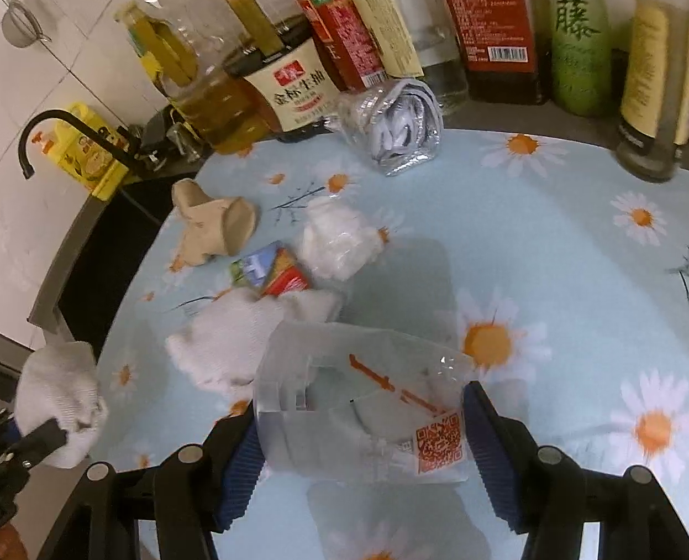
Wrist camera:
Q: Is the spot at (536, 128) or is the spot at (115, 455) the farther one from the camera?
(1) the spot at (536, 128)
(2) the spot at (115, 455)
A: 2
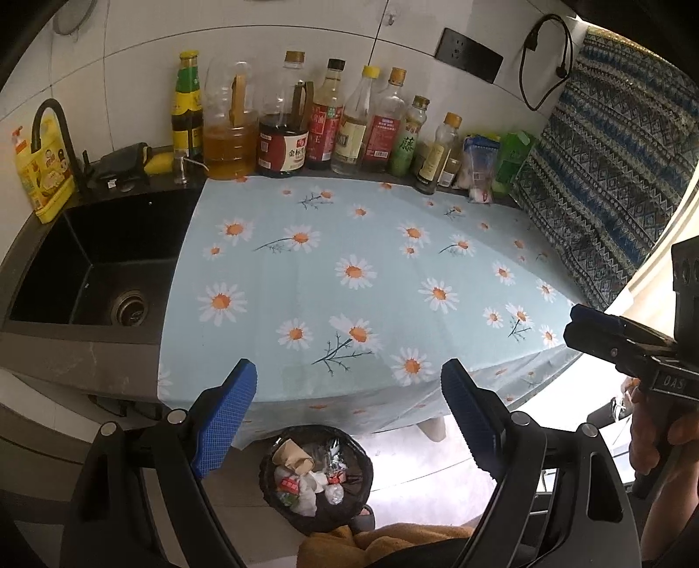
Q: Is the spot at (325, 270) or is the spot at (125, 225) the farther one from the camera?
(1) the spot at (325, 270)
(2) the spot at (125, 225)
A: 2
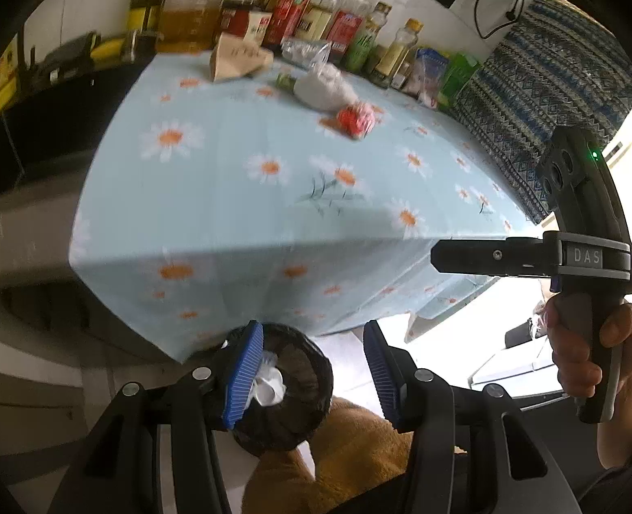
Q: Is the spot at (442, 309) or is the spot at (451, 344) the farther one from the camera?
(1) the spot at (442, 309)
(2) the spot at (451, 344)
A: 2
